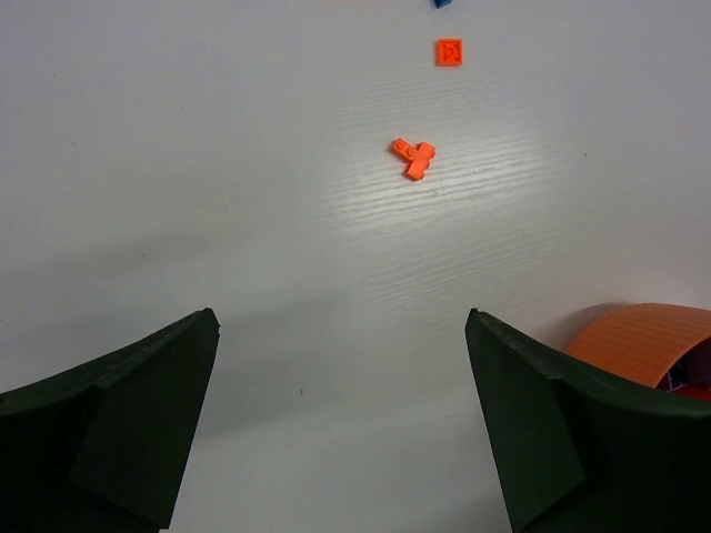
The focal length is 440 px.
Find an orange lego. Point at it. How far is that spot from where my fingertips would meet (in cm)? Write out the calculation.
Where the fingertips would meet: at (340, 321), depth ≈ 14.9 cm
Orange lego: at (418, 156), depth ≈ 28.6 cm
Forward = object depth - fingertip depth = 28.6 - 14.9 = 13.7 cm
Right of the fingertips ≈ 4.5 cm
Down from the fingertips ≈ -9.1 cm
Total distance = √(forward² + right² + down²) = √(13.7² + 4.5² + (-9.1)²) = 17.1 cm
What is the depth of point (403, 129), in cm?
28.8
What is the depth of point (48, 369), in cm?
26.4
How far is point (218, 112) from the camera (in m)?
0.268
